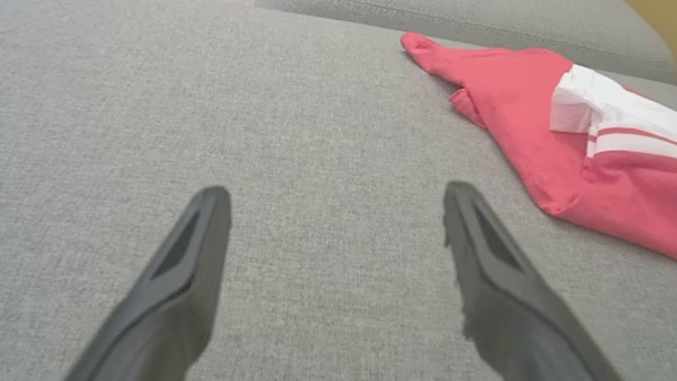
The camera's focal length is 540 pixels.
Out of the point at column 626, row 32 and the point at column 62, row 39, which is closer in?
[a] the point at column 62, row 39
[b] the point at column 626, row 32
[a]
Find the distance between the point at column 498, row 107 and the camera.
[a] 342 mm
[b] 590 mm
[a]
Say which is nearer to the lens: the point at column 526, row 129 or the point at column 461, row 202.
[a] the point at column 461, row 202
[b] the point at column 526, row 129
[a]
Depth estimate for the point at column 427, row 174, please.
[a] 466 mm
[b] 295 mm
[b]
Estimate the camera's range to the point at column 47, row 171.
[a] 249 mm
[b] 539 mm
[a]
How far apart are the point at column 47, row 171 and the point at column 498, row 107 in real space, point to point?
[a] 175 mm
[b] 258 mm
[b]
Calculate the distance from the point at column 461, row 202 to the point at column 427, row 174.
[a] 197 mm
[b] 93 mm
[a]
